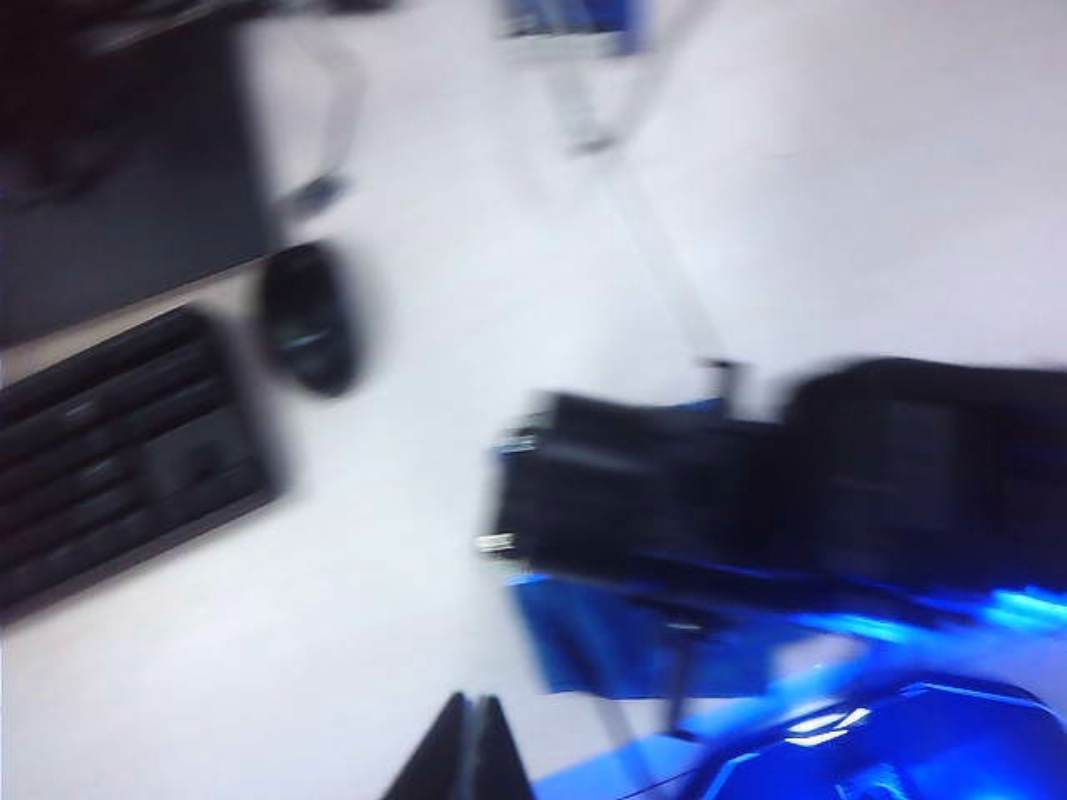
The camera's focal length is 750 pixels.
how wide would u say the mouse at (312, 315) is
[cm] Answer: 5.9 cm
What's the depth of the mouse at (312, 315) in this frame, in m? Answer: 0.473 m
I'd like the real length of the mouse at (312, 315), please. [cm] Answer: 10.6 cm
